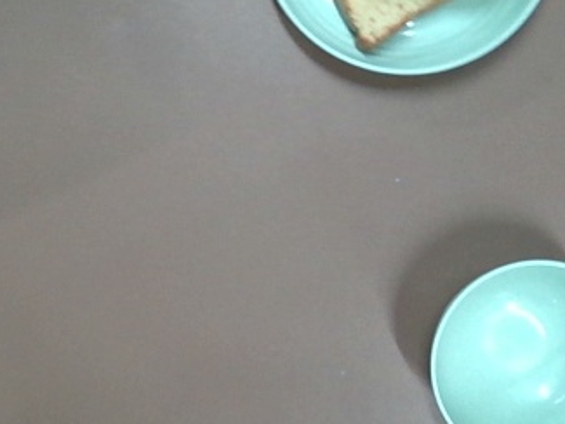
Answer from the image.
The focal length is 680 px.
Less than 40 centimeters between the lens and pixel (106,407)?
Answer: no
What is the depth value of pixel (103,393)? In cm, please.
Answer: The depth is 48.4 centimeters.
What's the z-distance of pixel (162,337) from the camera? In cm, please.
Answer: The depth is 48.3 centimeters.
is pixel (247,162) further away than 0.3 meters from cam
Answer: yes
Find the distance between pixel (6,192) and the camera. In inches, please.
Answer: Around 18.9 inches.
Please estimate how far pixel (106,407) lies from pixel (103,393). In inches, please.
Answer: ~0.4 inches
